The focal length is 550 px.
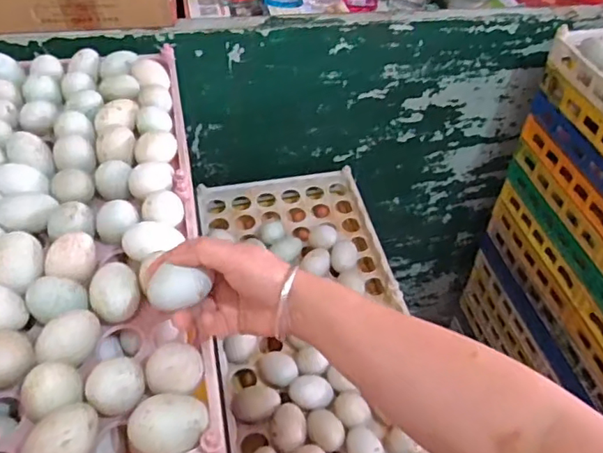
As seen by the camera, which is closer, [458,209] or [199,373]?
[199,373]

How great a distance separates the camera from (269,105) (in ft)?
3.142

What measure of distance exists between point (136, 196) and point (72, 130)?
12.6 centimetres

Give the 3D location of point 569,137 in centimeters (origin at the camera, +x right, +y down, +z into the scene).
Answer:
(44.4, -14.8, 87.4)

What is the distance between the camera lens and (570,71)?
0.836m

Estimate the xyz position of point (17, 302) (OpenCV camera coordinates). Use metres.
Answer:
(-0.245, 0.064, 0.509)

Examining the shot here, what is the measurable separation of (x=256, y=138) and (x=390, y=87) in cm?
25.8

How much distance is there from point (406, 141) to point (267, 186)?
0.283 meters

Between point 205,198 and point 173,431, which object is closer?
point 173,431

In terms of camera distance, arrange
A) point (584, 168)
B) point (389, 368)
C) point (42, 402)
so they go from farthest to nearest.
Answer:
point (584, 168)
point (42, 402)
point (389, 368)

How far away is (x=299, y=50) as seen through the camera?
88.1 centimetres

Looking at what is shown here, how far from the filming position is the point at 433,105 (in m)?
0.999

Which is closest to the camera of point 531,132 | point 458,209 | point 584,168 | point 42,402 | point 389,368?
point 389,368

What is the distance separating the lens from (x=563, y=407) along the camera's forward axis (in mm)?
353

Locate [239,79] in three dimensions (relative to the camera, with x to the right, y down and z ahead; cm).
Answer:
(-10.2, -24.4, 91.1)

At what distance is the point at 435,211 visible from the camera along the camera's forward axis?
4.026 ft

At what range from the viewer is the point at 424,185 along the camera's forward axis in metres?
1.147

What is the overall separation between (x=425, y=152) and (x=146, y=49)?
1.818 ft

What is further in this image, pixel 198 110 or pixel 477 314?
pixel 477 314

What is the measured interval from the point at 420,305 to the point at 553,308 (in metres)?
0.474

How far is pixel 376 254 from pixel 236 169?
307 millimetres

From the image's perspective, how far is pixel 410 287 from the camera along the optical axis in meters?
1.411

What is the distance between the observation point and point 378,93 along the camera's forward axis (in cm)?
96.7
